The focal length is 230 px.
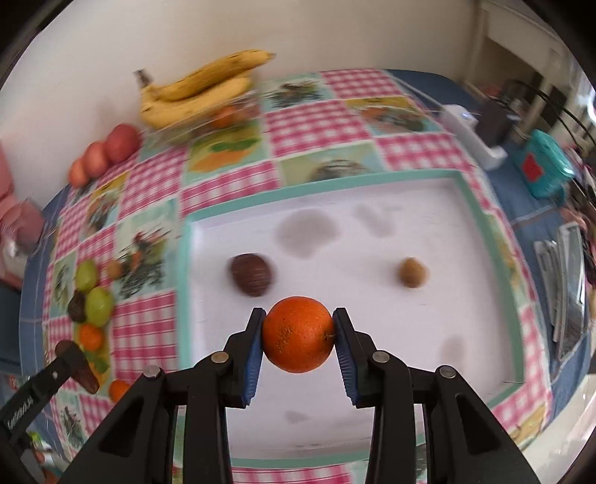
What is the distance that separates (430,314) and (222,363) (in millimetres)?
172

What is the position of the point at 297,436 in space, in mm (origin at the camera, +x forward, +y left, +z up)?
(146, 0, -150)

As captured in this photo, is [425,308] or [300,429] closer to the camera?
[300,429]

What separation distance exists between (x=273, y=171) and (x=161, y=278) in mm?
172

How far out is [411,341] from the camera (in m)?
0.164

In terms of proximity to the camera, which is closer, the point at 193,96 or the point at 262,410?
the point at 262,410

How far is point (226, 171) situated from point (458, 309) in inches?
11.31

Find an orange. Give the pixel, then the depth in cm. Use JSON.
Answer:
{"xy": [298, 334], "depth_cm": 9.7}

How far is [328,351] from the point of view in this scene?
102 millimetres

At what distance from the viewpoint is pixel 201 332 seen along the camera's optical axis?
188 mm

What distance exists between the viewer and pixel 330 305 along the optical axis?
0.185m

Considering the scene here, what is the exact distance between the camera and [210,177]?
252 mm

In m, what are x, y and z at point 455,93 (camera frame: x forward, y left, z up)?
(0.296, -0.328, 0.338)

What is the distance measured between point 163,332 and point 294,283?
0.473 feet

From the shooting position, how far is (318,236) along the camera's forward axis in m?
0.209

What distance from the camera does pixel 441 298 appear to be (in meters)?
0.172

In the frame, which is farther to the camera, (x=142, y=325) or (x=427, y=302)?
(x=142, y=325)

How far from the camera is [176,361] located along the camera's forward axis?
0.184m
